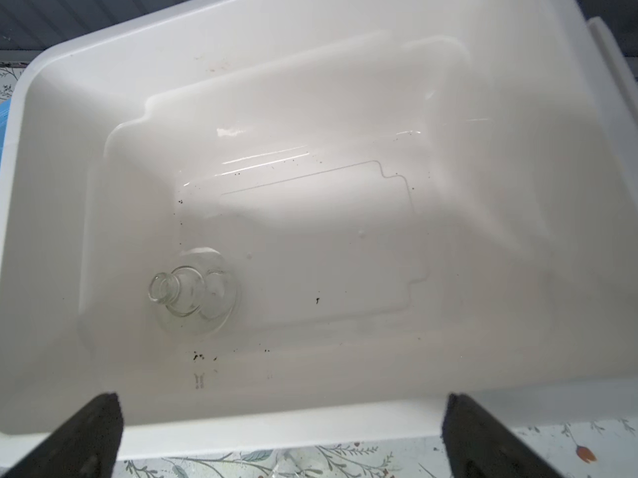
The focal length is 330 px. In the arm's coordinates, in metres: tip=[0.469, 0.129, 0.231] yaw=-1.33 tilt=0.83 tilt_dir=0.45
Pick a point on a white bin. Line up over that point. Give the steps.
White bin: at (371, 122)
Spot straight below the gripper: (332, 370)
Offset right in the picture ≈ 0.050 m
Offset up in the picture ≈ 0.209 m
Picture right, in the arm's axes = (cos(yaw), sin(yaw)) = (cos(-1.33), sin(-1.33)) = (0.238, -0.971)
Picture up, in the arm's axes = (-sin(yaw), cos(yaw)) = (0.971, 0.238)
Move = offset right × picture right + offset up × picture up = 0.050 × (0.238, -0.971) + 0.209 × (0.971, 0.238) = (0.215, 0.001) m
Goal = tip + move = (0.469, 0.129) + (0.215, 0.001) = (0.684, 0.130) m
Length of the move = √(0.215² + 0.001²) = 0.215 m
Lined up to begin with (within 0.02 m)? 0.215 ≥ 0.02, so no
